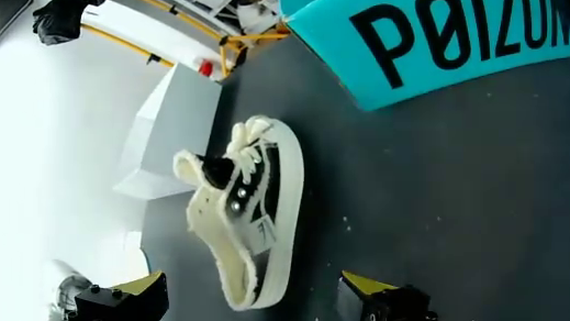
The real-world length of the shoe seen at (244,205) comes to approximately 21.5 cm.
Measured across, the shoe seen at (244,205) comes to 14.2 cm.
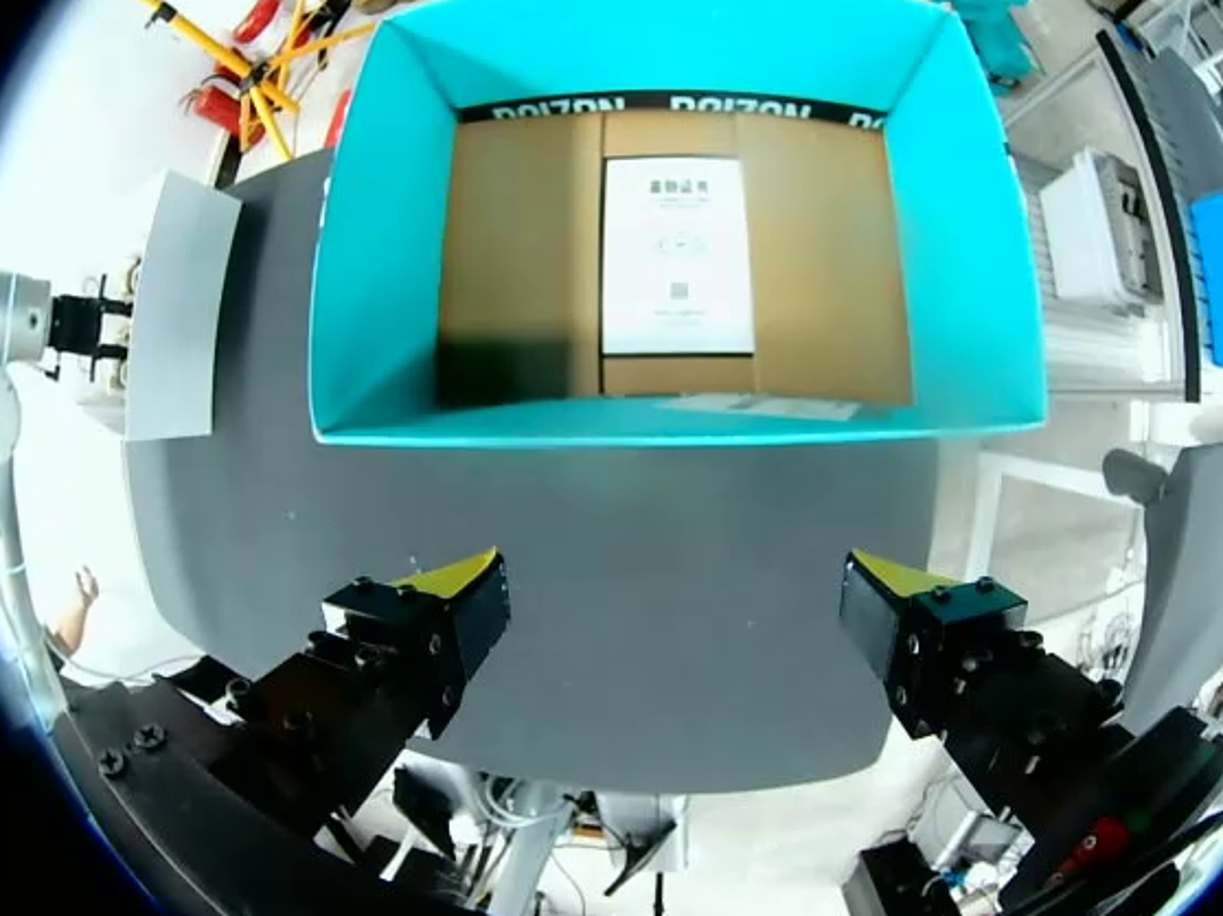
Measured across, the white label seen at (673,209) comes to 11.3 cm.
